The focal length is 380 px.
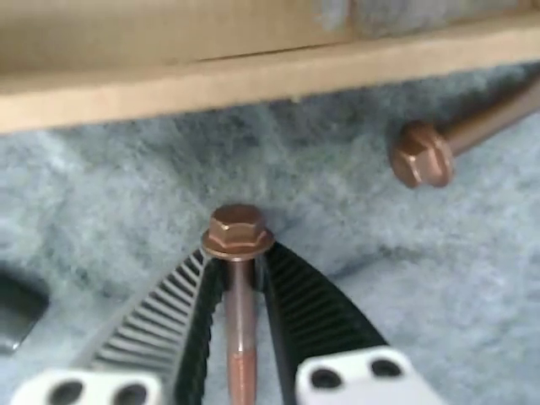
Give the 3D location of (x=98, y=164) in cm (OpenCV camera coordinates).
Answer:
(-4.6, -1.1, 10.2)

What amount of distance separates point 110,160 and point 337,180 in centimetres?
6.2

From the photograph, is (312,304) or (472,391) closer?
(312,304)

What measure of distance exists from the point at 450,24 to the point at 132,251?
10.3 cm

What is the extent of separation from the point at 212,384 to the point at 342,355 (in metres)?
0.074

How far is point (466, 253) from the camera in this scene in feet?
0.373

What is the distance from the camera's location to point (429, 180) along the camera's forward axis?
96 millimetres

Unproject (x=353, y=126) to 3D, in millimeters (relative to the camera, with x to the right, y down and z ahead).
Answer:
(22, -21, 100)

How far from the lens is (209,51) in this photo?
0.305 feet

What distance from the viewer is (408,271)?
0.382 ft

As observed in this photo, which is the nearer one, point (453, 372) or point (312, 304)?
point (312, 304)

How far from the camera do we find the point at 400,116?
0.325 feet

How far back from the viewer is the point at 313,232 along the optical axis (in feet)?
0.367

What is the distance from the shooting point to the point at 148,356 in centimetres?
8.0

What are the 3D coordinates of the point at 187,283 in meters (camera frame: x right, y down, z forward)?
(-0.021, 0.020, 0.100)

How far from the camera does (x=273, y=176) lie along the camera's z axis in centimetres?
10.5

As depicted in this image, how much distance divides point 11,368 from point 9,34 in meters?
0.106

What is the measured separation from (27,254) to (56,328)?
0.028 m

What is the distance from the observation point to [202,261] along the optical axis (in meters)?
0.109

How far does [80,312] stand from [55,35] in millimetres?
80

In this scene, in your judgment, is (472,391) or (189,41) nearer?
(189,41)
